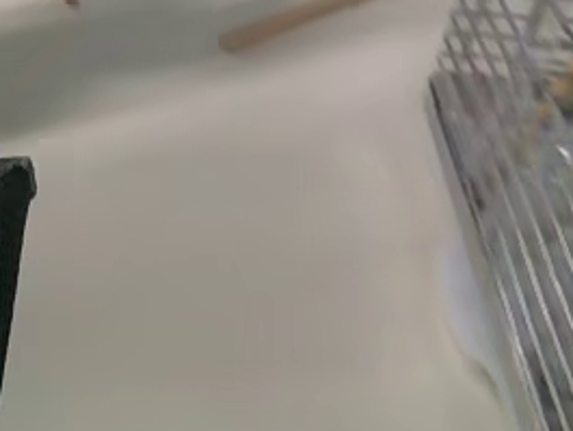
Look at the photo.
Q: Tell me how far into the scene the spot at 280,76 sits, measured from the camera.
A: 390 mm
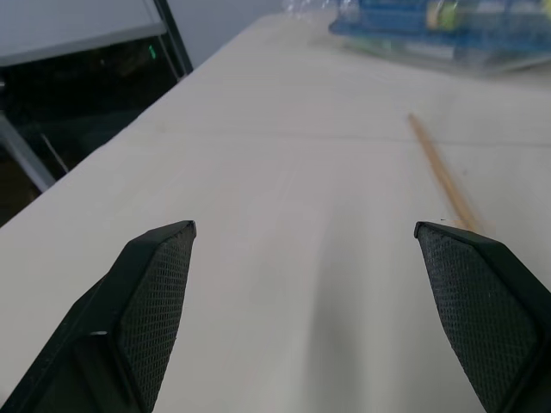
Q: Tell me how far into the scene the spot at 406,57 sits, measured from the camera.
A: 365 mm
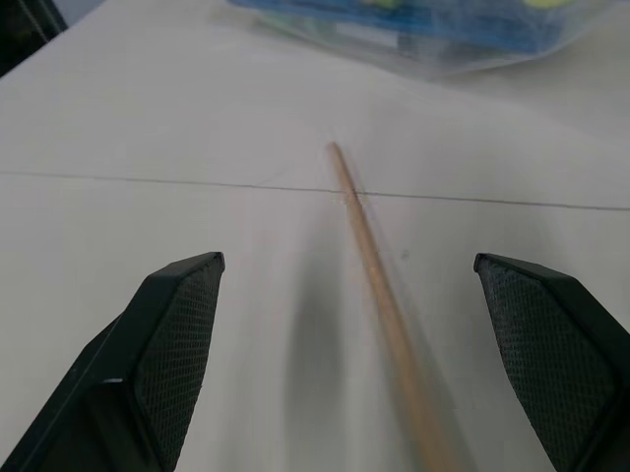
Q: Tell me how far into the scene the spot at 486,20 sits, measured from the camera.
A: 201 mm
